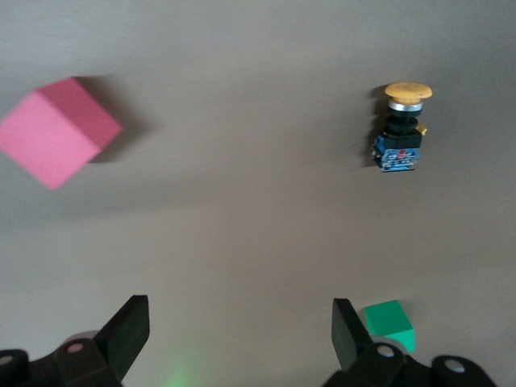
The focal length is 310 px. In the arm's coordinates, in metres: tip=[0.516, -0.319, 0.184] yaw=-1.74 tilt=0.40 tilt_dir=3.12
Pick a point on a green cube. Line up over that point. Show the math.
Green cube: at (385, 318)
Going straight down, the gripper lands at: (238, 174)
Gap right in the picture ≈ 0.192 m
Gap up in the picture ≈ -0.217 m
Picture right, in the arm's axes = (cos(yaw), sin(yaw)) = (cos(-1.74), sin(-1.74)) = (-0.168, -0.986)
Picture up, in the arm's axes = (-sin(yaw), cos(yaw)) = (0.986, -0.168)
Move = gap right × picture right + gap up × picture up = 0.192 × (-0.168, -0.986) + (-0.217) × (0.986, -0.168) = (-0.246, -0.153) m
New position = tip + move = (0.516, -0.319) + (-0.246, -0.153) = (0.270, -0.472) m
Distance to move = √((-0.246)² + (-0.153)²) = 0.290 m
Lined up already (within 0.02 m)? 0.290 ≥ 0.02, so no
